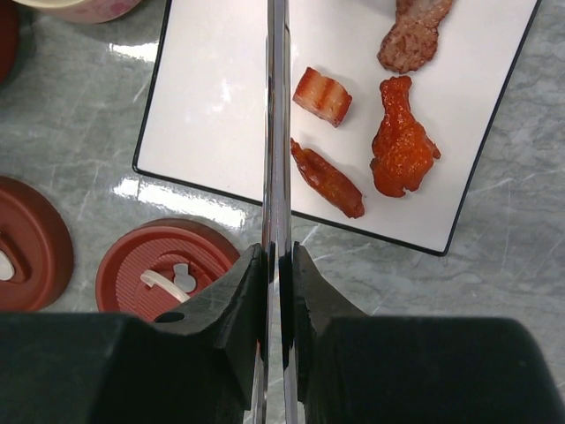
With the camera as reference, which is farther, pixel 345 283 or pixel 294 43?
pixel 345 283

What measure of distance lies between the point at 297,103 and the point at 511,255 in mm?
187

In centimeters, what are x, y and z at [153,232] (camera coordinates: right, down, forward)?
(-9.6, 1.6, 24.5)

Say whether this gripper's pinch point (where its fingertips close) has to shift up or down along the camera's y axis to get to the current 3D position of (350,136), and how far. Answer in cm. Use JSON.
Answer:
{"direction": "up", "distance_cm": 6.7}

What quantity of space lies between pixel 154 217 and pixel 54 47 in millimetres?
137

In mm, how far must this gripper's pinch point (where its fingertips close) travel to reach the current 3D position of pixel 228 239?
119

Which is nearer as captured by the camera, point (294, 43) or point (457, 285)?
point (294, 43)

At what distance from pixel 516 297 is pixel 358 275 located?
117mm

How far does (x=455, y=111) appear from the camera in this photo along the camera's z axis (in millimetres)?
217

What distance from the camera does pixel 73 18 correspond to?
21.3 centimetres

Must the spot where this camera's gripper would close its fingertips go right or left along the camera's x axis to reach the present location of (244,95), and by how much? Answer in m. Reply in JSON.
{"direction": "left", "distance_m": 0.024}

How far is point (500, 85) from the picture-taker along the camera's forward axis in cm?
21.1

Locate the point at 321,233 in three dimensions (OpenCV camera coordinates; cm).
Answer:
(2.4, 1.7, 25.5)

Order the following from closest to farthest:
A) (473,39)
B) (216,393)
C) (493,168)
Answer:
1. (216,393)
2. (473,39)
3. (493,168)

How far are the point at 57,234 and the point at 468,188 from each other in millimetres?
302

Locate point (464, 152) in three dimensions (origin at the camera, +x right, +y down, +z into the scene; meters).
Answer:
(0.111, -0.037, 0.219)

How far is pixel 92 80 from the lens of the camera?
9.61 inches

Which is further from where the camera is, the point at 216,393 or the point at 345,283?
the point at 345,283

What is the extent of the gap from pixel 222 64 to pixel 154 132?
6.2cm

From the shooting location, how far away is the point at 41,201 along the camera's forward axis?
26.0 centimetres

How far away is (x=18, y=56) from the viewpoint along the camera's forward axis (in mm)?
244

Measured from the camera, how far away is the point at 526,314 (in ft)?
0.840

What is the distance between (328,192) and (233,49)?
11.0 centimetres

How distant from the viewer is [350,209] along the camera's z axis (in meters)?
0.219

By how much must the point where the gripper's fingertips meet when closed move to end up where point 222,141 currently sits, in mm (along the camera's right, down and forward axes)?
(-39, -64, 80)

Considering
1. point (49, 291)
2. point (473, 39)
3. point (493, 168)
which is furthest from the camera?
point (49, 291)

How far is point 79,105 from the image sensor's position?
0.815 feet
